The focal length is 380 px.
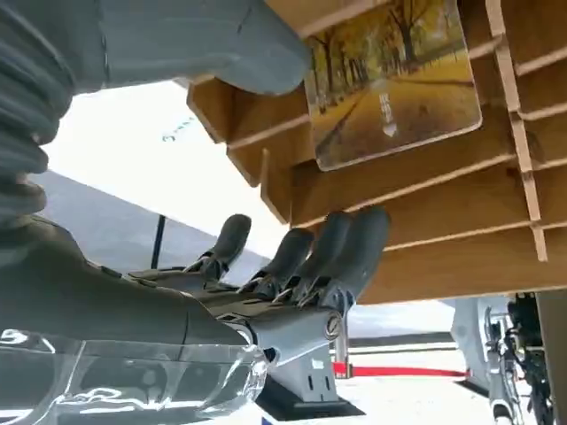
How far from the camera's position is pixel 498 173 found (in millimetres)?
164

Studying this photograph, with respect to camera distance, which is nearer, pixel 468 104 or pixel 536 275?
pixel 468 104

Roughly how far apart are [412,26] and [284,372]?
139.9 cm

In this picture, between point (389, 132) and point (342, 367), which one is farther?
point (342, 367)

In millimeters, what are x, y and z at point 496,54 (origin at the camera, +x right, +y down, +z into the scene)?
(64, -47, 110)

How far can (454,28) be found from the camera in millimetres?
113

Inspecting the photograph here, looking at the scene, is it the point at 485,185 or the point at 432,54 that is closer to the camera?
the point at 432,54

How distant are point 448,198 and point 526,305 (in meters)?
2.171

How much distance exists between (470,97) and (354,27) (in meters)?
0.048

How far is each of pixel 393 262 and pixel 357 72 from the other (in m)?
0.110

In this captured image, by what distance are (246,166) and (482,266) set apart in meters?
0.120

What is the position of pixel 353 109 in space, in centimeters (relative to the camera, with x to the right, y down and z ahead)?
(2.4, -3.5, 13.0)

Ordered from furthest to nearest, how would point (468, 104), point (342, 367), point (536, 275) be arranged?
1. point (342, 367)
2. point (536, 275)
3. point (468, 104)

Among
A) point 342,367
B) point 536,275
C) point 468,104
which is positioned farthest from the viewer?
point 342,367

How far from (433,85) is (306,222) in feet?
0.288

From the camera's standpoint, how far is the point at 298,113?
145 millimetres

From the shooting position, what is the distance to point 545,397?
66.39 inches

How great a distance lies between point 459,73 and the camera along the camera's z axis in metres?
0.111

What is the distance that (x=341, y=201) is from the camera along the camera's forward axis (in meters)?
0.174

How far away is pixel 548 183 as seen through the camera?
150 millimetres

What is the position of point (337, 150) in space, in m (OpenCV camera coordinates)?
(0.019, -0.021, 0.132)

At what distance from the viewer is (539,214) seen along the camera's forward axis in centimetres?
14.7

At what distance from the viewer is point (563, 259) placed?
15.8 cm
